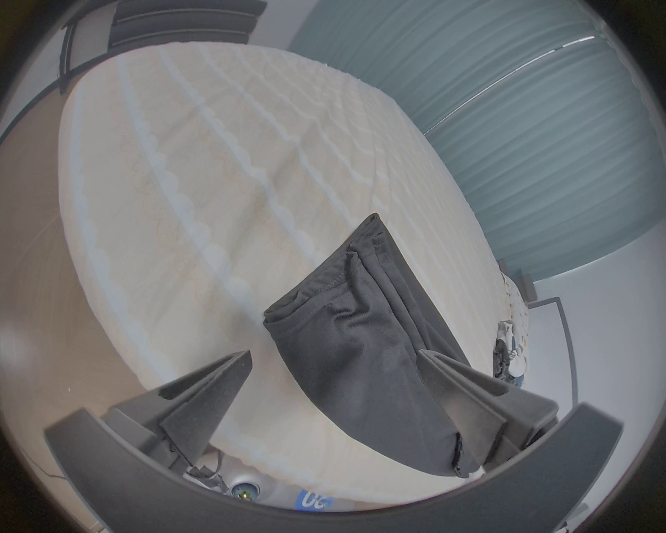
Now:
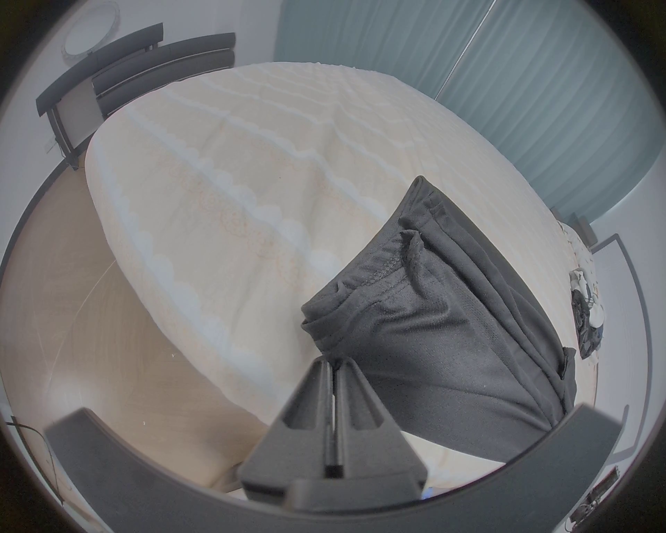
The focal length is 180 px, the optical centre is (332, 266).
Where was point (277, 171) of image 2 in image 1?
[222, 186]
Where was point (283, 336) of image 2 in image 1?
[190, 348]
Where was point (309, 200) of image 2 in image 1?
[241, 225]
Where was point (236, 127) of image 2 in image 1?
[203, 122]
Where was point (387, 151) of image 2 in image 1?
[343, 183]
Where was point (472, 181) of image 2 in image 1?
[420, 227]
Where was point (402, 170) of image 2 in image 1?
[349, 207]
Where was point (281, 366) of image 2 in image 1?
[186, 371]
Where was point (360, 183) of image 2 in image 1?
[299, 215]
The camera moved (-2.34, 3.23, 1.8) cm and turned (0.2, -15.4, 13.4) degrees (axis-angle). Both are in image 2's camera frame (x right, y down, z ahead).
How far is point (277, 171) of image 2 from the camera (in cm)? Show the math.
In image 1: (222, 186)
Lens distortion: too large to triangulate
Depth by eye ≈ 14.1 cm
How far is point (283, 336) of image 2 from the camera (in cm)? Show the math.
In image 1: (190, 348)
Lens distortion: too large to triangulate
Depth by eye ≈ 9.3 cm
